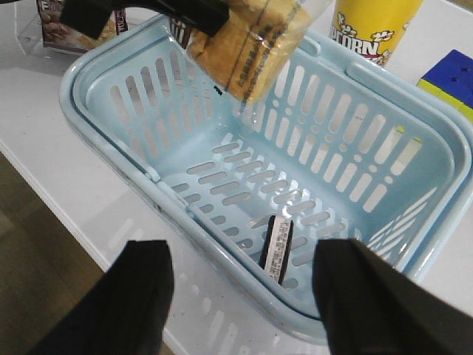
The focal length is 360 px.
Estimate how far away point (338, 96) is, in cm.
36.1
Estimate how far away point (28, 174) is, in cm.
47.3
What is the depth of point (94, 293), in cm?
8.5
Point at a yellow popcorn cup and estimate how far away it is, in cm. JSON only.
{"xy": [369, 25], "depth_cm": 46.7}
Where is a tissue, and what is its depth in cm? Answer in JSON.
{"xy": [278, 248], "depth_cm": 36.6}
